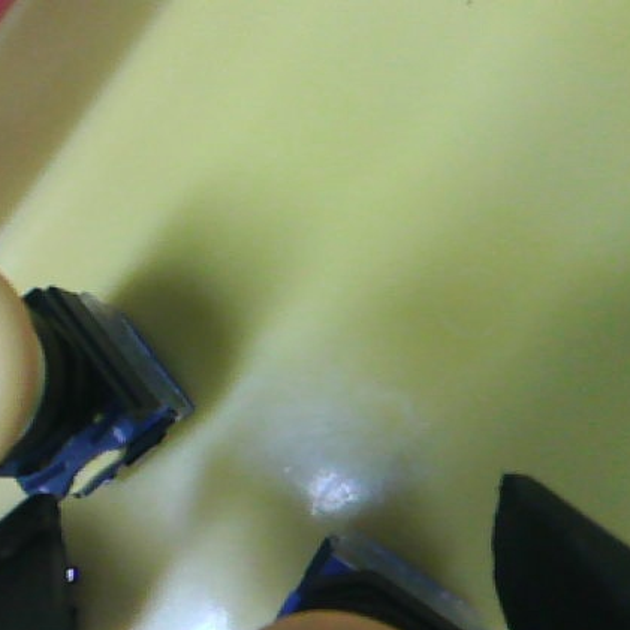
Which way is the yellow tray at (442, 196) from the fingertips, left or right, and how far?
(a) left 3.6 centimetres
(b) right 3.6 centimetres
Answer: b
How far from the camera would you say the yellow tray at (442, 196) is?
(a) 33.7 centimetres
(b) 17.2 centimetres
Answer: b
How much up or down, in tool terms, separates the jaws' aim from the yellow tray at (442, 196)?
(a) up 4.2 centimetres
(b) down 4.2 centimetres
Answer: a
